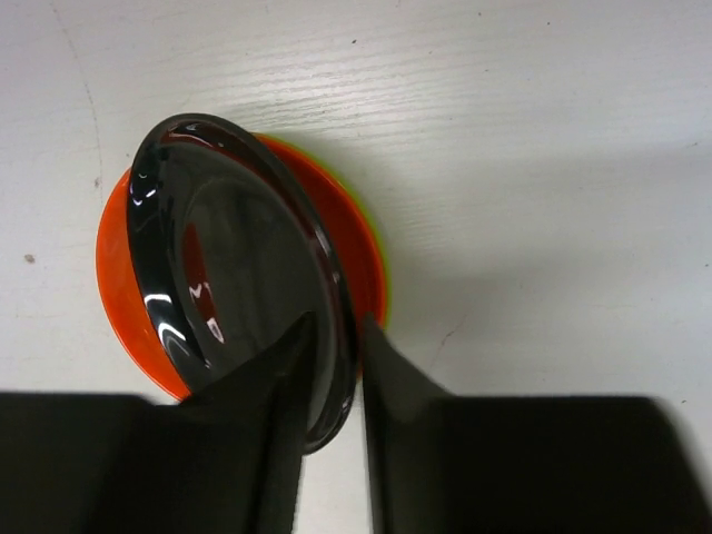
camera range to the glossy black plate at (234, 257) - 176 mm
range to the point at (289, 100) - 204 mm
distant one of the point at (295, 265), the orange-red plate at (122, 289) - The orange-red plate at (122, 289)
